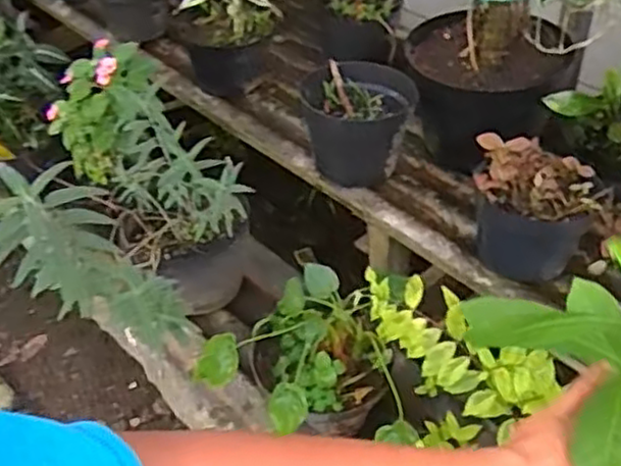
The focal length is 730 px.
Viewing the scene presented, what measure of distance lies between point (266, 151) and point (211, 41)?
0.251 meters

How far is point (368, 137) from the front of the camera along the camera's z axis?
1.134 metres

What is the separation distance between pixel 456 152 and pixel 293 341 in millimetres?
428

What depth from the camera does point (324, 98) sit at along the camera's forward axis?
121.2cm

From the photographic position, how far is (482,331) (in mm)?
613

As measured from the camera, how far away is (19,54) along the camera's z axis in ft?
5.539

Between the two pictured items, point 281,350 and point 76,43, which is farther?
point 76,43

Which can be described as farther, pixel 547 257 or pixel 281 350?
pixel 281 350

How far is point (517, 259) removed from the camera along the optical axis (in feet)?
3.433

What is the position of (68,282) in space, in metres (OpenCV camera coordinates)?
(-0.347, 0.072, 1.052)

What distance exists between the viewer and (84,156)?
148.7 cm

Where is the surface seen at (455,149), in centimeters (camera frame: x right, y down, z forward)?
(24.8, -14.3, 123.5)

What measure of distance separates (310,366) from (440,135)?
446 mm

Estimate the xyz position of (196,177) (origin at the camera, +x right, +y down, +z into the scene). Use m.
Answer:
(-0.182, -0.088, 1.165)

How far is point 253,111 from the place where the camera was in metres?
1.444

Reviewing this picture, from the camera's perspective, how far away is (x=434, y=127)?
4.007 feet

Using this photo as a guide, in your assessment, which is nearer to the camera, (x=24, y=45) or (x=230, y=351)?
(x=230, y=351)

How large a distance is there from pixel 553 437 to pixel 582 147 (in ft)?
2.472

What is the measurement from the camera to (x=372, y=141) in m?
1.142

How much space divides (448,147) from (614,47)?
301 millimetres

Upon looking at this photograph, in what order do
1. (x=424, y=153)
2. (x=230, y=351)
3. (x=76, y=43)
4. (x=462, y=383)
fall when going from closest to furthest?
1. (x=462, y=383)
2. (x=230, y=351)
3. (x=424, y=153)
4. (x=76, y=43)

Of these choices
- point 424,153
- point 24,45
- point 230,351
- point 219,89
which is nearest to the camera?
point 230,351

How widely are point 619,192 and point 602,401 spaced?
0.594 m
